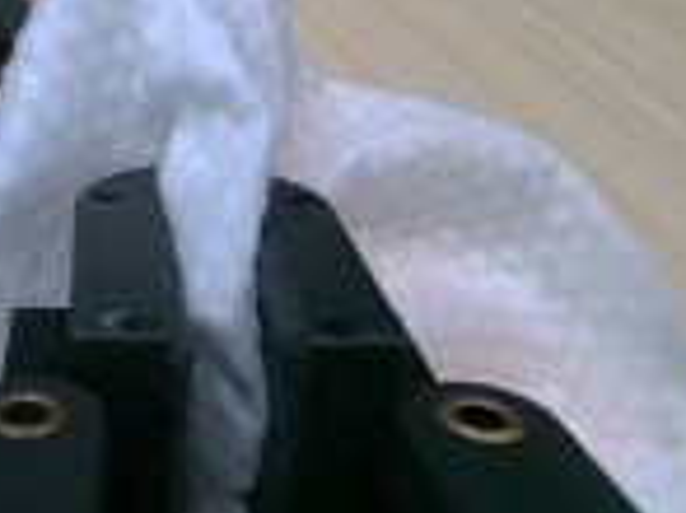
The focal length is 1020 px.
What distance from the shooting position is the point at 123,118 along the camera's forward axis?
96 millimetres

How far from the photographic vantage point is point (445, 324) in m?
0.123

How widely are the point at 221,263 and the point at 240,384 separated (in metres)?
0.011

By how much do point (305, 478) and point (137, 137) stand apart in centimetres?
3.8

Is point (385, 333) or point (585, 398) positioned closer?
point (385, 333)

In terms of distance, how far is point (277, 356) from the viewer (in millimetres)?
81

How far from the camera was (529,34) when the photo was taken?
0.365 m

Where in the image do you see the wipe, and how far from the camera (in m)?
[478, 296], 0.126 m

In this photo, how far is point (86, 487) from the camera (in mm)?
60

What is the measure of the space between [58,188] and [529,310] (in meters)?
0.059

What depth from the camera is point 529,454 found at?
0.228 ft

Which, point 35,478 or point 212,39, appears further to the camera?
point 212,39

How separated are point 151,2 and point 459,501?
0.055 m

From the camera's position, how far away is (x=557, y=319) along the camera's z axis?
4.95 inches

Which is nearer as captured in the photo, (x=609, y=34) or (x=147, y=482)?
(x=147, y=482)

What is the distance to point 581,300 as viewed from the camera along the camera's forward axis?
0.125m

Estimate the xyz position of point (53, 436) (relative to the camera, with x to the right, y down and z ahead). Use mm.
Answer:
(-18, 12, 64)

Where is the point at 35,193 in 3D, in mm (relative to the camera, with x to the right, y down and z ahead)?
(-29, -6, 93)
